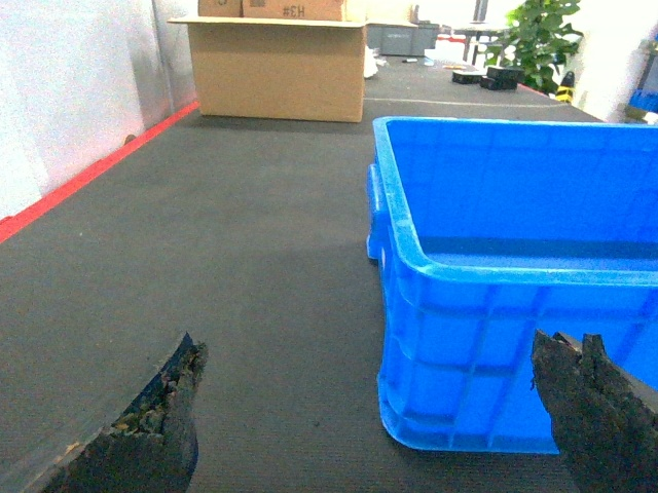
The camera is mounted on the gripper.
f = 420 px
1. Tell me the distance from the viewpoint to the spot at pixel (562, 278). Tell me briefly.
The estimated depth of the spot at pixel (562, 278) from the camera is 220 millimeters.
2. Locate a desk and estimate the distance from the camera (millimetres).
(238, 257), 538 millimeters
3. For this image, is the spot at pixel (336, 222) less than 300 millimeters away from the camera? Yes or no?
no
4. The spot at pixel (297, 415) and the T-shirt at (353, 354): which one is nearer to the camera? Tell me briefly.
I can't see the T-shirt here.
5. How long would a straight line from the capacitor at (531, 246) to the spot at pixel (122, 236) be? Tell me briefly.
This photo doesn't show any capacitor.
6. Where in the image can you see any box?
(494, 339)
